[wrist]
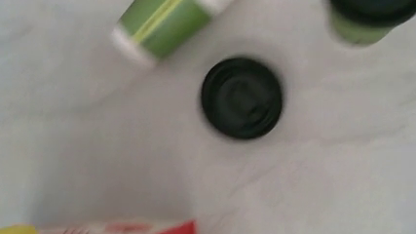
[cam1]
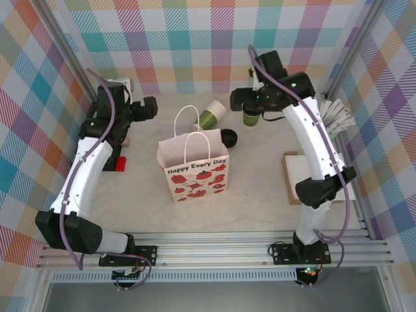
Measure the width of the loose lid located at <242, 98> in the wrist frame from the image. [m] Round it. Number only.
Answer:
0.09
